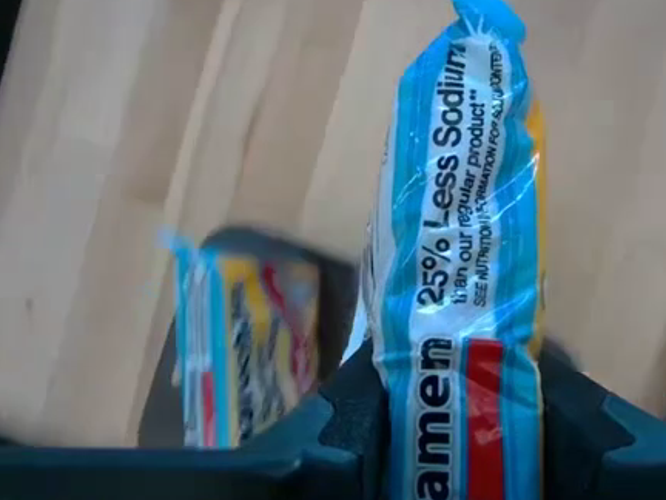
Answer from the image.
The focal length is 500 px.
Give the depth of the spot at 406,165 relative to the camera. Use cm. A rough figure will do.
8
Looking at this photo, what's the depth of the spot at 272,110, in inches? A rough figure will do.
13
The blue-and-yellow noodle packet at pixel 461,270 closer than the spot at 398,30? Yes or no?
yes
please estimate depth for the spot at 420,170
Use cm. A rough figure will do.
8
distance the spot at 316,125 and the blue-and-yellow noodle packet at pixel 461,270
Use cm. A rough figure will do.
27
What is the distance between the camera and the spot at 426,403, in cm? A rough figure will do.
7
